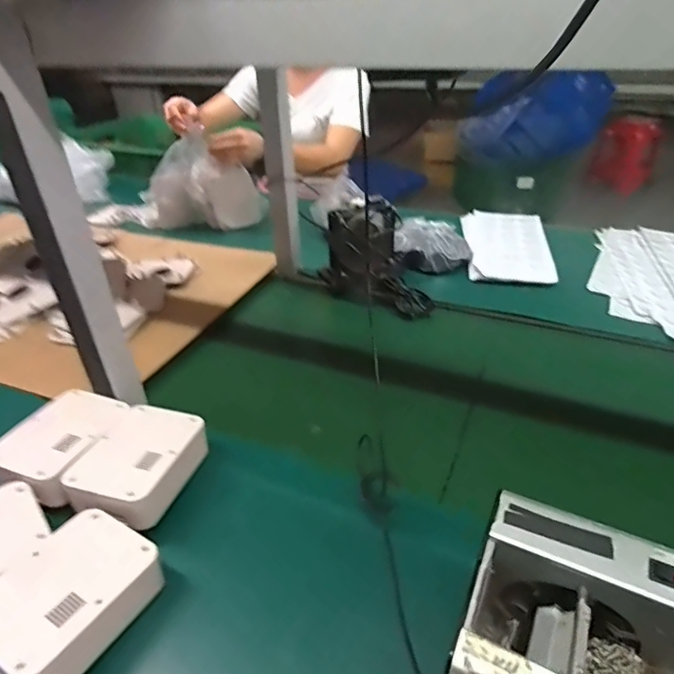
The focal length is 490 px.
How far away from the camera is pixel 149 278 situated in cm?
89.6

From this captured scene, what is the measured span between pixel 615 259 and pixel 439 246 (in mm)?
333

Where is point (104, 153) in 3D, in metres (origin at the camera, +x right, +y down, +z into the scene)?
(-0.674, -0.532, 1.411)

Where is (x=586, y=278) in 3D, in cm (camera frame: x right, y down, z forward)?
(44.5, -10.4, 87.0)

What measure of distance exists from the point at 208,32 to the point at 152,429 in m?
0.389

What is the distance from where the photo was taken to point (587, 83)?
2381 millimetres

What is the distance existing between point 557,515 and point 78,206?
499mm

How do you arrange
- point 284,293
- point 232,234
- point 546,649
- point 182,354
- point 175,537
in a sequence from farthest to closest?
1. point 232,234
2. point 284,293
3. point 182,354
4. point 175,537
5. point 546,649

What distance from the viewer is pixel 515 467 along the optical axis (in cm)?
55.0

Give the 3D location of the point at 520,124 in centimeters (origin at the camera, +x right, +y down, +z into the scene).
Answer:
(96.9, -112.2, 256.8)

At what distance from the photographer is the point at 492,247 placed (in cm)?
97.5

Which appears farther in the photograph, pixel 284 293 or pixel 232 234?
pixel 232 234

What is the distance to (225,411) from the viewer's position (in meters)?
0.620

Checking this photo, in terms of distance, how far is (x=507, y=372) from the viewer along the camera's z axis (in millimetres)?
695

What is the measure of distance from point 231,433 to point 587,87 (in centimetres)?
262.6

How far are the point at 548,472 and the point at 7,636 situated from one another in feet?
1.697

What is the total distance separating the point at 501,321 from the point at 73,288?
24.42 inches

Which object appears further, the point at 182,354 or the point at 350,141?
the point at 350,141

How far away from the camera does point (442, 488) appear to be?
0.530 meters

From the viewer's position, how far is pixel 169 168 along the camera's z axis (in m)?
1.072

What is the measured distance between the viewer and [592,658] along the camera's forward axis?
32.1 cm

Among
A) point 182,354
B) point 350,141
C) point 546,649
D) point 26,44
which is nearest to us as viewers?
point 546,649

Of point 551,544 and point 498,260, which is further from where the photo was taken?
point 498,260
